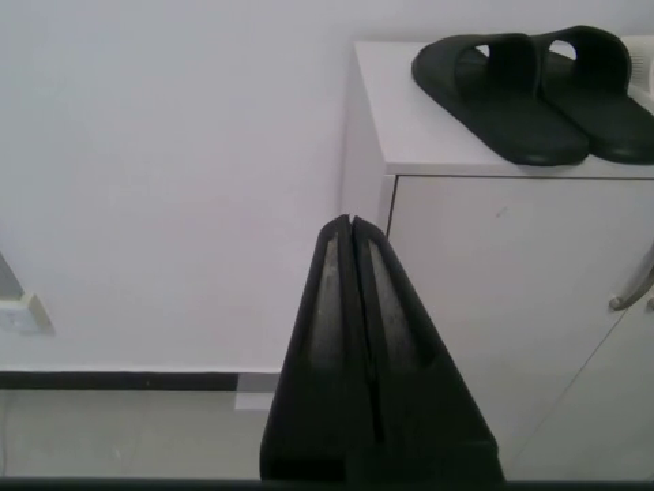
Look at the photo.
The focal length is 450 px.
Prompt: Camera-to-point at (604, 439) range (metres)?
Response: 0.599

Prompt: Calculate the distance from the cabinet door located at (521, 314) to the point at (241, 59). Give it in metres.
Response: 0.396

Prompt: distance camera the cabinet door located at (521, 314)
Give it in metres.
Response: 0.400

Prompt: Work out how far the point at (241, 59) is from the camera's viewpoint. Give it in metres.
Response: 0.496

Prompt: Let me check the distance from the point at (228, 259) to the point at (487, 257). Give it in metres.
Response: 0.435

